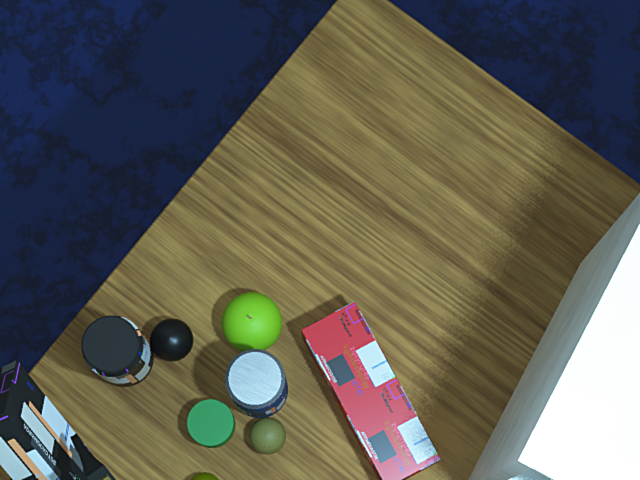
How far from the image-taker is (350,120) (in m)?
1.838

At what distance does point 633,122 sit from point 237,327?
1069mm

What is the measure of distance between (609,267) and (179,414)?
624mm

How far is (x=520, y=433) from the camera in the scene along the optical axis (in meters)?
1.351

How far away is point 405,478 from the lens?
5.540ft

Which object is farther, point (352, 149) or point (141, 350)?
point (352, 149)

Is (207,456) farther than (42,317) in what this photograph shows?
No

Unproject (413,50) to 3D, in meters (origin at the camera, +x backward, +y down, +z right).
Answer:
(-1.856, -0.234, 0.115)

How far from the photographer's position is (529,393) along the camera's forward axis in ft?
4.928

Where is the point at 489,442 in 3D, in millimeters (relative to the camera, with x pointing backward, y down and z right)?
(-1720, 231, 194)

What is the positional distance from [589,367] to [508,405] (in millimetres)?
497

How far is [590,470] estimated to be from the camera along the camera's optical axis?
1226 mm

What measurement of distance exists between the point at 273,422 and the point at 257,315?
12.4cm

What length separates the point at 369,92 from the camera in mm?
1845

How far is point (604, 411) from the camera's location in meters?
1.236

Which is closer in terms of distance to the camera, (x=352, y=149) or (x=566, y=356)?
(x=566, y=356)

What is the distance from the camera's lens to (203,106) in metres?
2.550
